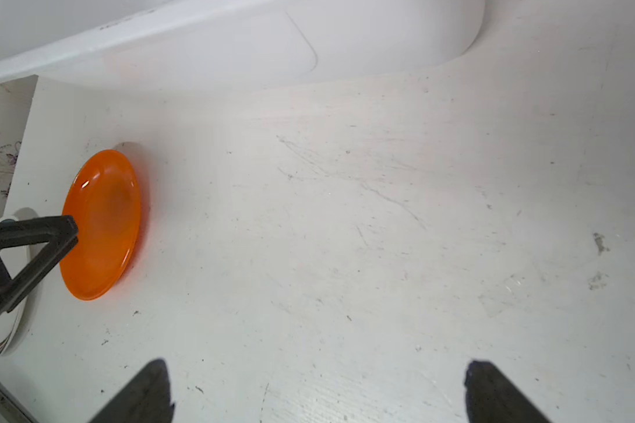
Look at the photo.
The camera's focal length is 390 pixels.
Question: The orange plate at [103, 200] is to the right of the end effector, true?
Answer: No.

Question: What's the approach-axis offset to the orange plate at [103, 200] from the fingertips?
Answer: 323 millimetres.

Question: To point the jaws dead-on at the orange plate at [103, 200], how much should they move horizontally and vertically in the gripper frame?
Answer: Left 244 millimetres and down 157 millimetres.

